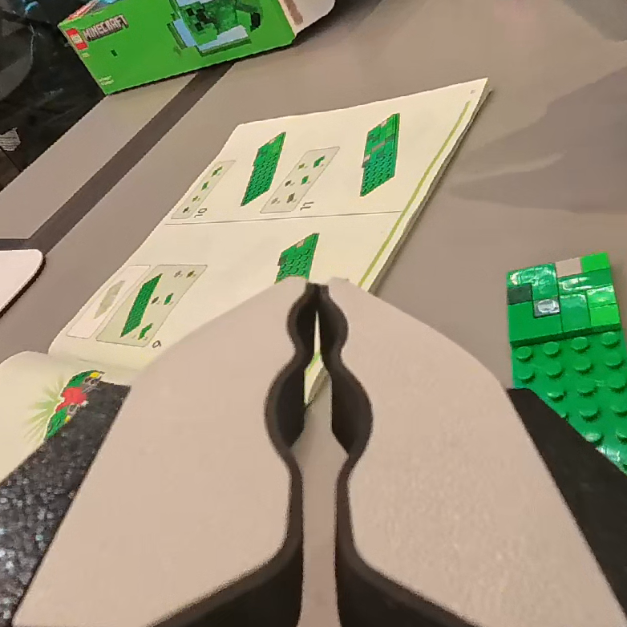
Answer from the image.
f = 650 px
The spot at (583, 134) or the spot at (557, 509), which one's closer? spot at (557, 509)
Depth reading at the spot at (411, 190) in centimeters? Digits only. 29
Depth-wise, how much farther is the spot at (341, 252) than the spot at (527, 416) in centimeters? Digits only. 19
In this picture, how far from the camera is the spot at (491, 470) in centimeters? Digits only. 8
